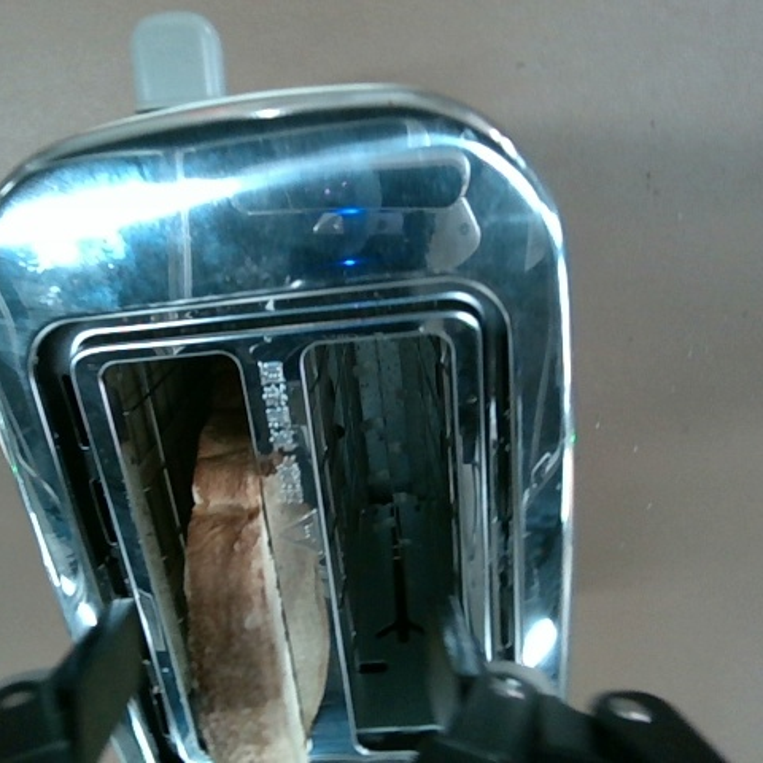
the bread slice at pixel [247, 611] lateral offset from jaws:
8 millimetres to the left
